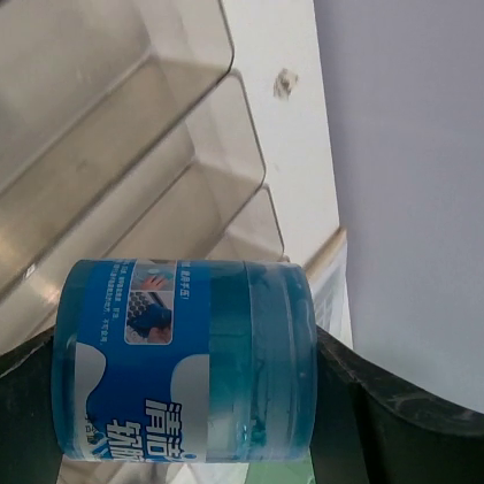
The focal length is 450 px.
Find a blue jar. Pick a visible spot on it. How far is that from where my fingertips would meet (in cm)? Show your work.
Where the fingertips would meet: at (188, 331), depth ~ 14.9 cm
Blue jar: at (184, 359), depth ~ 11.2 cm
Forward = object depth - fingertip depth = 11.2 - 14.9 = -3.7 cm
Right of the fingertips ~ 0.0 cm
Down from the fingertips ~ 0.3 cm
Total distance = sqrt(forward**2 + right**2 + down**2) = sqrt((-3.7)**2 + 0.0**2 + 0.3**2) = 3.7 cm
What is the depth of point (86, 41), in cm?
22.3
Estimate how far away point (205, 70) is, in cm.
28.4
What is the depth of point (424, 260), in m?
0.526
